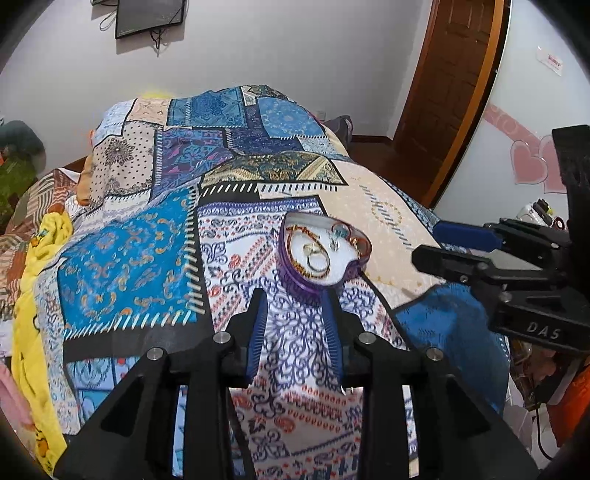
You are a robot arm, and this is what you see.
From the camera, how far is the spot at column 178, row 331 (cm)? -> 16.4cm.
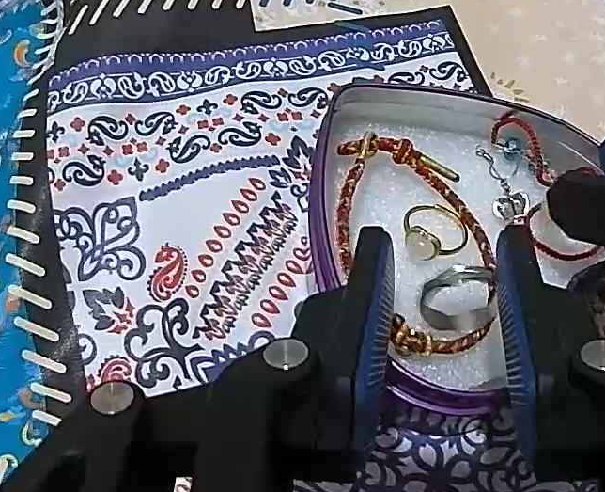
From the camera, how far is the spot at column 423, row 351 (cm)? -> 13.5cm.
